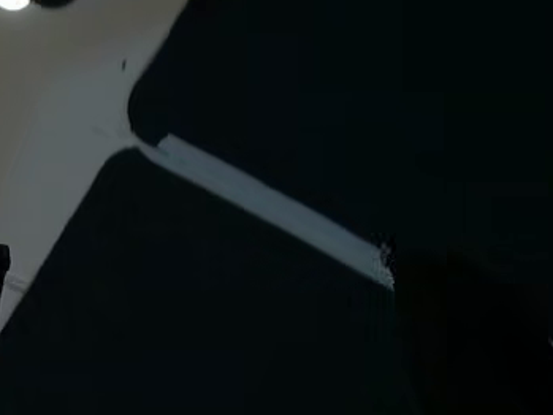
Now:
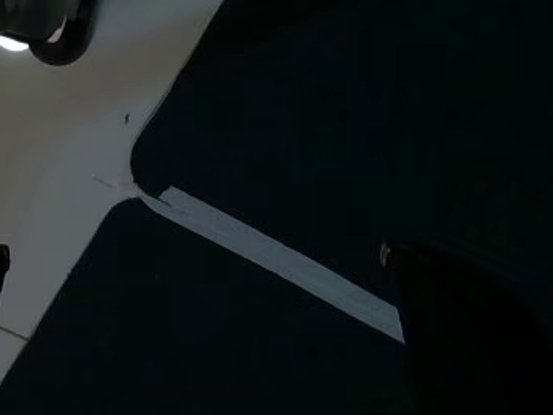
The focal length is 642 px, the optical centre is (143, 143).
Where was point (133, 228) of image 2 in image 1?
[130, 180]
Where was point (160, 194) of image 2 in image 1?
[158, 142]
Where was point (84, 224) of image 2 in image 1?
[81, 173]
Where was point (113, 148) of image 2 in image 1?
[110, 95]
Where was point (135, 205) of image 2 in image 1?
[132, 154]
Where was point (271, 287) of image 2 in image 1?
[271, 238]
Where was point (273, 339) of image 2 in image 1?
[272, 291]
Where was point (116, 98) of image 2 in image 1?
[113, 44]
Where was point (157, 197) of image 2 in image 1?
[155, 145]
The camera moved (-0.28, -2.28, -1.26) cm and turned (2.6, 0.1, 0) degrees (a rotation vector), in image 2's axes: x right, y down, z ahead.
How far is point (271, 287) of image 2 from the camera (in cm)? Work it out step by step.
Same point in image 1: (271, 238)
Lens distortion: small
Corrected for the turn = (271, 238) rotated by (-2.6, -0.1, 0) degrees = (271, 268)
Disparity in y = 268 - 287 = -19 px
Pixels from centre = 268 - 143 = 125 px
Depth = (focal length * move down - pixels from centre * move ahead) / disparity = (642 * (-2.28) - 125 * (-1.26)) / (-19) = (-1463.76 - (-157.5)) / (-19) = -1306.26 / (-19) = 68.8 cm
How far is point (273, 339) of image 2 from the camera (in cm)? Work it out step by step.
Same point in image 1: (272, 291)
Lens distortion: small
Corrected for the turn = (272, 291) rotated by (-2.6, -0.1, 0) degrees = (272, 322)
Disparity in y = 322 - 339 = -17 px
Pixels from centre = 322 - 143 = 179 px
Depth = (focal length * move down - pixels from centre * move ahead) / disparity = (642 * (-2.28) - 179 * (-1.26)) / (-17) = (-1463.76 - (-225.54)) / (-17) = -1238.22 / (-17) = 72.8 cm
